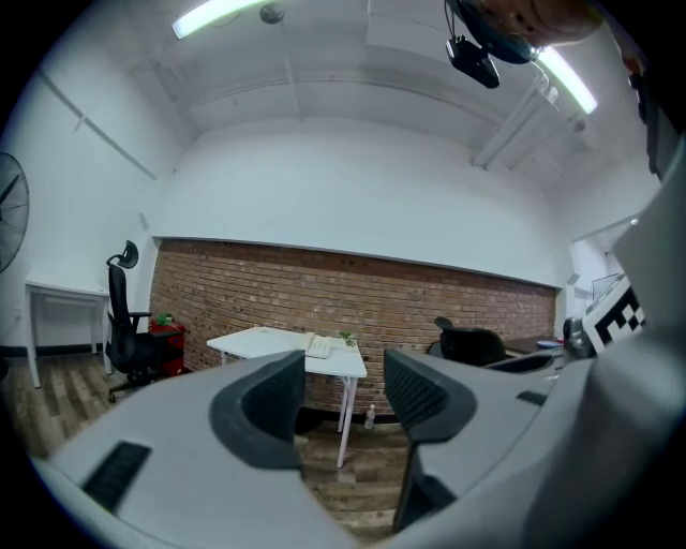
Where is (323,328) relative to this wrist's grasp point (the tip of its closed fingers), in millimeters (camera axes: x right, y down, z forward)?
(-165, 374, 1099)

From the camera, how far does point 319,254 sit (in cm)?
131.5

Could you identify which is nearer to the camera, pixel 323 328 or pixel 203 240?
pixel 323 328

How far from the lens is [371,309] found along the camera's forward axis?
4.080ft

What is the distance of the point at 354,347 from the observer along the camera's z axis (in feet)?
2.971

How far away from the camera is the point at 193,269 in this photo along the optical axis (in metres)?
1.277

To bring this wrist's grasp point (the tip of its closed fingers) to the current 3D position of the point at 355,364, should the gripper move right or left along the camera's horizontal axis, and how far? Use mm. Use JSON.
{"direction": "right", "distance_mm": 49}

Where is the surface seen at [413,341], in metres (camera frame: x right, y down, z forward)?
(0.565, 0.554, 1.200)

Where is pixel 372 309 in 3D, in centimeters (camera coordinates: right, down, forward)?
(22.7, 28.3, 124.4)

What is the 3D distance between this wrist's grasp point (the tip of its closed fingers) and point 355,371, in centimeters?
64.8

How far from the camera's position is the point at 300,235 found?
1.197 metres

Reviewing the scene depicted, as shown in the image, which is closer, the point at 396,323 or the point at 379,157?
the point at 396,323

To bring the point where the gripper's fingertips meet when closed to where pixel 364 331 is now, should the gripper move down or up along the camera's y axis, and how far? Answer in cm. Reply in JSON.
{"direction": "down", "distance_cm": 40.2}

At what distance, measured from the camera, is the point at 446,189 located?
1317 millimetres

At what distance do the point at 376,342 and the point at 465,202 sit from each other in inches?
61.71

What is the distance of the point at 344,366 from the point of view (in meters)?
0.686

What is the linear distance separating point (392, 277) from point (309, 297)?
0.693 metres

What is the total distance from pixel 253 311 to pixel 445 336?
1.325 metres

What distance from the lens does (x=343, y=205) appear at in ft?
4.091

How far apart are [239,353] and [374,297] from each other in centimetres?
97.8

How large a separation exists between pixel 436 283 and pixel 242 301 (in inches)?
65.61

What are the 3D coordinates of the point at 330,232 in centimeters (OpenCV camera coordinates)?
(-9.8, -31.4, 120.5)

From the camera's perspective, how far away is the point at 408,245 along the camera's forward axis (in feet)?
3.942

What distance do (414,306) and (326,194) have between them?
117.1cm
